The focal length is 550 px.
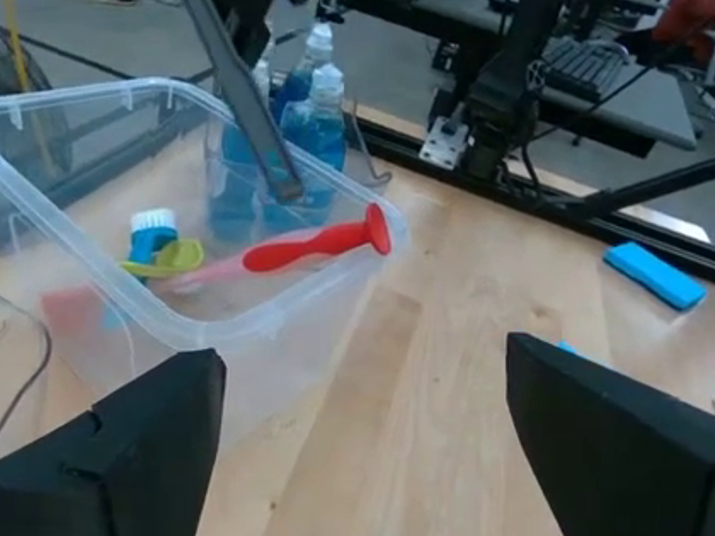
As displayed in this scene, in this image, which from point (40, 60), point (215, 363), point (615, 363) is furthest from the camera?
point (40, 60)

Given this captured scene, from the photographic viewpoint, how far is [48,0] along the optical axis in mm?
3511

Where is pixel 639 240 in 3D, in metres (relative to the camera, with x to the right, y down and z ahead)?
(0.369, -0.036, 0.760)

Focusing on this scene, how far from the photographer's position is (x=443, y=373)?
1.547 ft

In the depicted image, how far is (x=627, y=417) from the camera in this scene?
0.073 metres

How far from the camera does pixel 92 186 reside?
43.0cm

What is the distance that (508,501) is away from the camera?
38.9 cm

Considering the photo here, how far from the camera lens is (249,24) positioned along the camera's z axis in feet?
1.108

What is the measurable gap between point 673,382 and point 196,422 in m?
0.575

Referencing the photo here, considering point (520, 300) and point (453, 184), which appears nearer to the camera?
point (520, 300)

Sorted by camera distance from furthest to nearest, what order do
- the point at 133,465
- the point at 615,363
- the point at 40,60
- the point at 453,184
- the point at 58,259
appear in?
the point at 40,60 > the point at 453,184 > the point at 615,363 > the point at 58,259 > the point at 133,465

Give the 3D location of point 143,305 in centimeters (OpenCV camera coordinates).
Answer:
(-9.3, 1.6, 23.2)

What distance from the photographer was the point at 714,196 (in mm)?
3265

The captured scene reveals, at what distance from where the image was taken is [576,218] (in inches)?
29.97

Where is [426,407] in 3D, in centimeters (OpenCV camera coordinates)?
(5.2, 10.8, 43.6)

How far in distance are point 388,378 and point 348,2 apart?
3.114 ft

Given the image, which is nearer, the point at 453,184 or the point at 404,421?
the point at 404,421

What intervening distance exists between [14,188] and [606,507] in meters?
0.296

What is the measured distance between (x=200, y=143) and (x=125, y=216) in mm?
111

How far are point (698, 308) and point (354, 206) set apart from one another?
51.8 centimetres

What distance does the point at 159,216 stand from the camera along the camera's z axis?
459 mm

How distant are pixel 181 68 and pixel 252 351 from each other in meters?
3.281

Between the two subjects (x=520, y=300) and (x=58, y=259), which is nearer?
(x=58, y=259)
